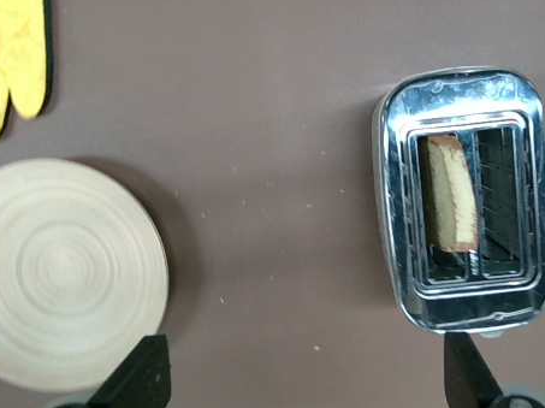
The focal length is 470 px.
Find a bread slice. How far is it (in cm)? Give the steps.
Pixel: (446, 181)
Edges: (444, 135), (453, 251)
Span in the image = √((453 − 444)² + (251 − 135)²) = 116 px
Actual span ≈ 10.0 cm
Depth = focal length × actual span / span in the image = 470 × 10.0 / 116 = 40.5 cm
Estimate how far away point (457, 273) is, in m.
0.437
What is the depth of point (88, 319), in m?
0.612
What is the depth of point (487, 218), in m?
0.537
